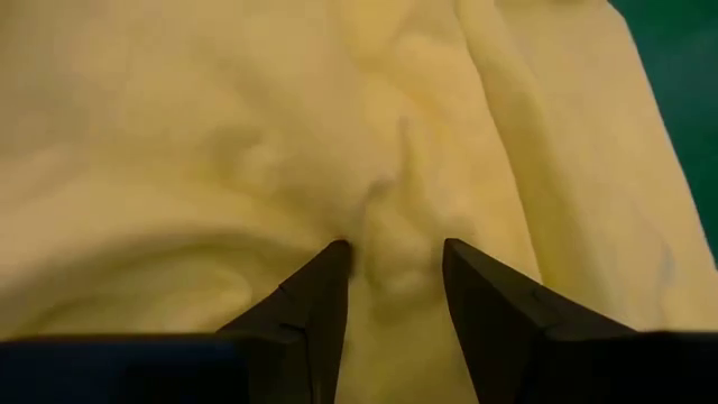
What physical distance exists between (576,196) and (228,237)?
12.2cm

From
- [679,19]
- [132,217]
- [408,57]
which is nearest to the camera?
[132,217]

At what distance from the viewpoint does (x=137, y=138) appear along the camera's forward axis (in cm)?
11.2

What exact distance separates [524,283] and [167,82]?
120 millimetres

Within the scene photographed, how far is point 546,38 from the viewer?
15.4 centimetres

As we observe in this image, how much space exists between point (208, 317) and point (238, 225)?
0.091 feet

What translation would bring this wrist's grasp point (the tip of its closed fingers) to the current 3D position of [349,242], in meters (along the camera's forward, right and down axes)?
(0.007, -0.013, -0.005)

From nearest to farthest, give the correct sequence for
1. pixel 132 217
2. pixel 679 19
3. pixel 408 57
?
pixel 132 217, pixel 408 57, pixel 679 19

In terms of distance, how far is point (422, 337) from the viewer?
11.4 cm

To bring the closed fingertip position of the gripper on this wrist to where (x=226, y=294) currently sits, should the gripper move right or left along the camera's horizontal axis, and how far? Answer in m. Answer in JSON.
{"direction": "left", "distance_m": 0.049}

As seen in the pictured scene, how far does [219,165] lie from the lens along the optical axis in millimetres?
116

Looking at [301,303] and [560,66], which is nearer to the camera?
[301,303]

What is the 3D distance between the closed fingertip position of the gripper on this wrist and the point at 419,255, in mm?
12

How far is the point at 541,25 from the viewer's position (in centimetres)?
15.4

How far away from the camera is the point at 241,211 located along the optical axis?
114 millimetres

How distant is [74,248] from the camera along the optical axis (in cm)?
9.8

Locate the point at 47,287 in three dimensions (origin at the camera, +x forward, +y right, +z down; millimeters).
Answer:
(97, -84, 23)

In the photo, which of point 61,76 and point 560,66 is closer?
point 61,76

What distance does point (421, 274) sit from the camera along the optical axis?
0.381 ft

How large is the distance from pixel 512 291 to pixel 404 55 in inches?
3.82

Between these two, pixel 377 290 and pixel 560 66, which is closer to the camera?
pixel 377 290

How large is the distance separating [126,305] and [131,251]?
0.016 meters

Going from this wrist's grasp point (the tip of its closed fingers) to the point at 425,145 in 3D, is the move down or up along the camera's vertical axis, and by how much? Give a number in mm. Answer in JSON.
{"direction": "up", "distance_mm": 38}

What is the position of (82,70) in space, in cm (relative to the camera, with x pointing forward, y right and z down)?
(11.4, -8.7, -4.1)

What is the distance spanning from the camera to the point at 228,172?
0.117m

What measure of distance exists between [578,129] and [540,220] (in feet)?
0.143

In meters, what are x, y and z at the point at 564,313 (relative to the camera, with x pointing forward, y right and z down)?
(0.063, 0.036, 0.020)
